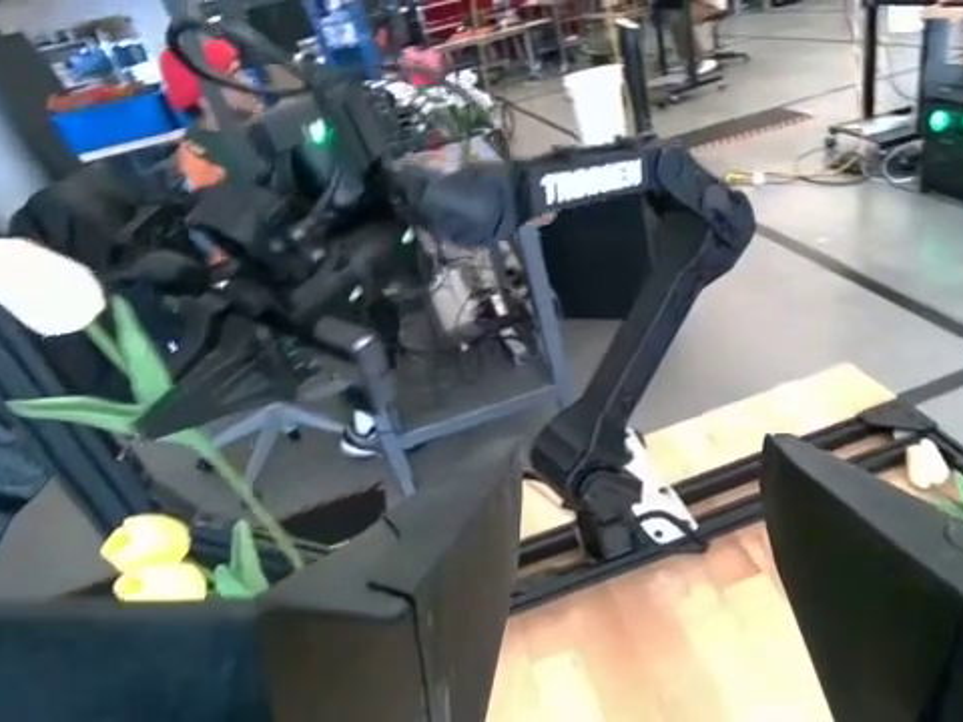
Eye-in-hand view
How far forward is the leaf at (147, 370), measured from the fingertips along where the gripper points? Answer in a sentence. Along where the gripper points, the separation between its tips and the leaf at (147, 370) is 22.7 cm.
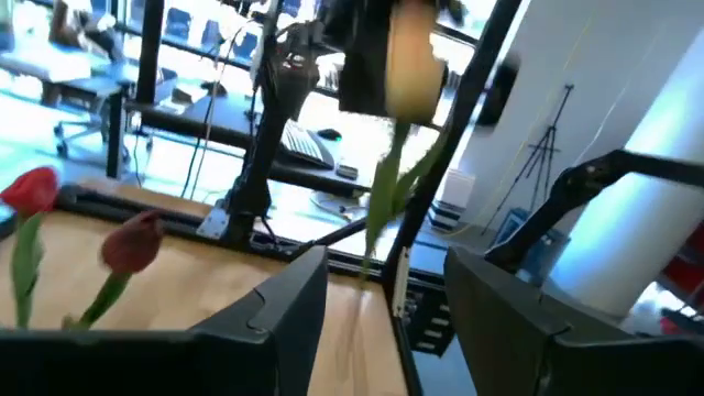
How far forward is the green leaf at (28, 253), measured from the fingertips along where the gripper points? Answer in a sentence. Along where the gripper points, the separation between its tips and the green leaf at (28, 253) is 14.4 cm.
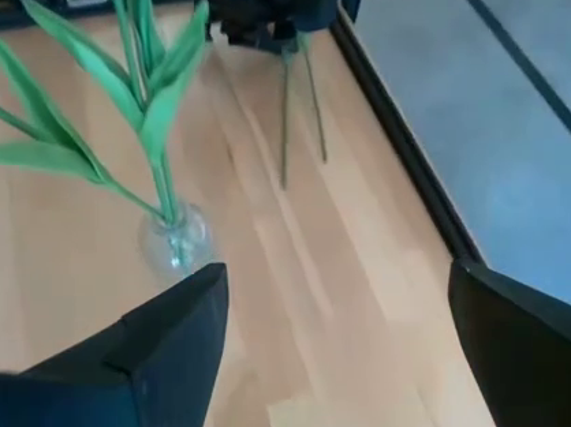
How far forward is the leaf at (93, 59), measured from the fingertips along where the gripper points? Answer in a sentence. Along where the gripper points, the separation between its tips and the leaf at (93, 59) is 15.9 cm.
